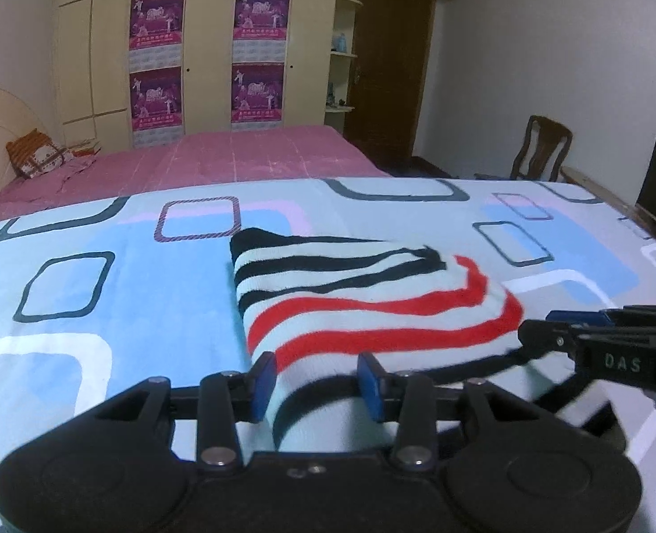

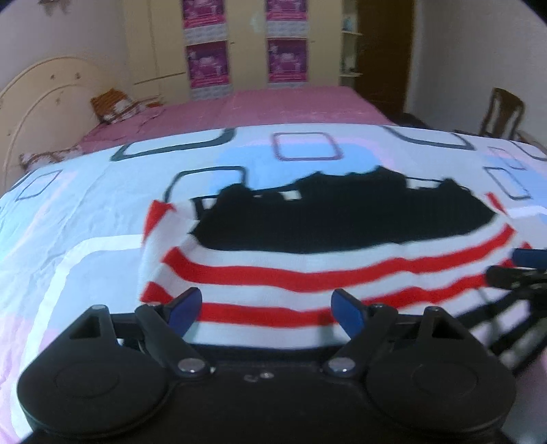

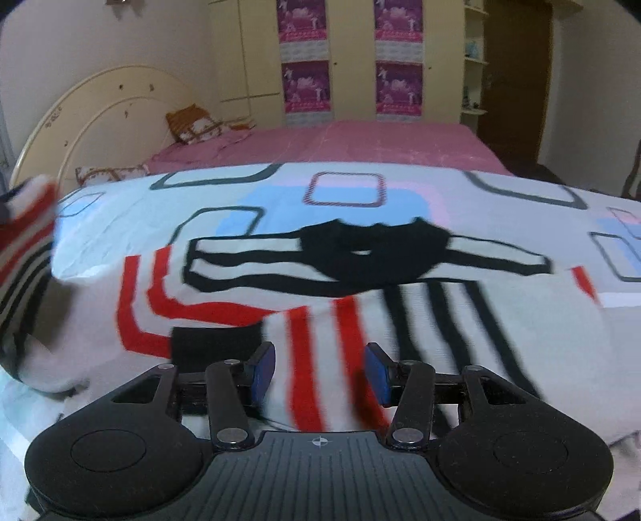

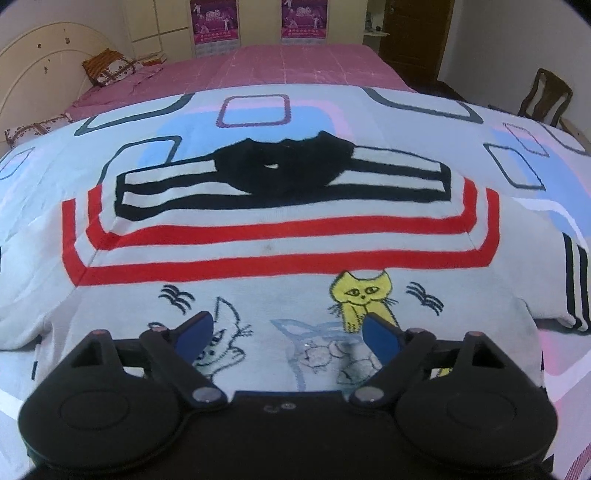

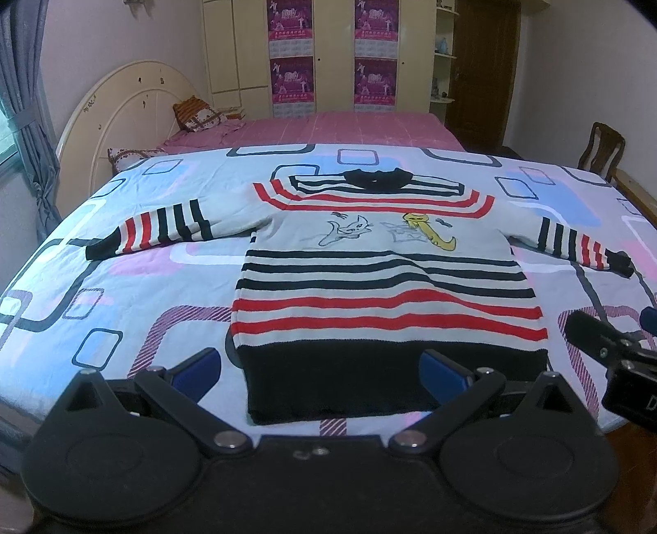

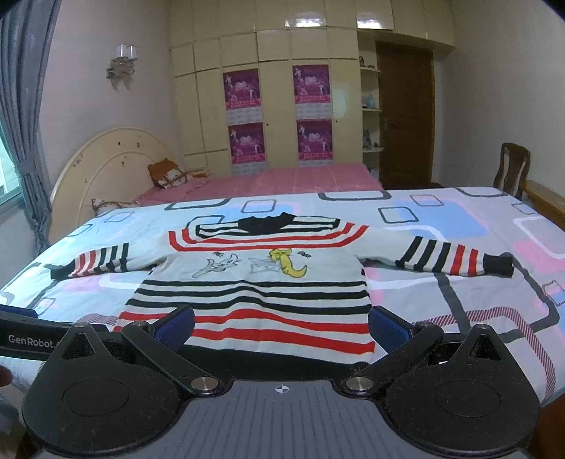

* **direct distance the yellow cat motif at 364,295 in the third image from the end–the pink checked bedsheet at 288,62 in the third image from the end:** 1439 mm.
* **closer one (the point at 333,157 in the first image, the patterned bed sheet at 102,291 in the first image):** The patterned bed sheet at 102,291 in the first image.
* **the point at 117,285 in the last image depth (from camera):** 488 mm.
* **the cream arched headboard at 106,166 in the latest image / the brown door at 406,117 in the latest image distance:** 3424 mm.
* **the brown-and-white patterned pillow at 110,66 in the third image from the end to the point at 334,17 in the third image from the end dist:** 1831 mm.
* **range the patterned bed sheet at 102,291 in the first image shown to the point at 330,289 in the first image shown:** 220 mm.
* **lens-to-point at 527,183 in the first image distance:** 699 mm.
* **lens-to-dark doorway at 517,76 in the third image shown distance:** 1984 mm.
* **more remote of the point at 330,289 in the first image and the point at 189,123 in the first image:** The point at 189,123 in the first image.
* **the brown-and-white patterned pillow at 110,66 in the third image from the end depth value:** 1212 mm.
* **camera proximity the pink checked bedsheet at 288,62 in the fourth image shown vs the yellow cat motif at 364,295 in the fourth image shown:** The yellow cat motif.
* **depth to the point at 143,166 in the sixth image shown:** 1971 mm.
